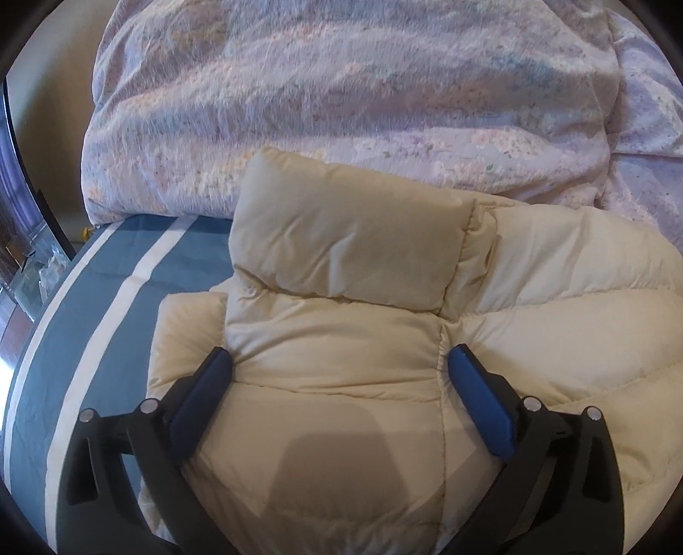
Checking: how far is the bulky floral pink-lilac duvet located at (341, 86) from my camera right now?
About 13.6 centimeters.
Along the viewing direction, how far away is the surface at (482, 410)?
About 7.4 centimeters.
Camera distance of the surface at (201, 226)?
About 21.2 centimeters.
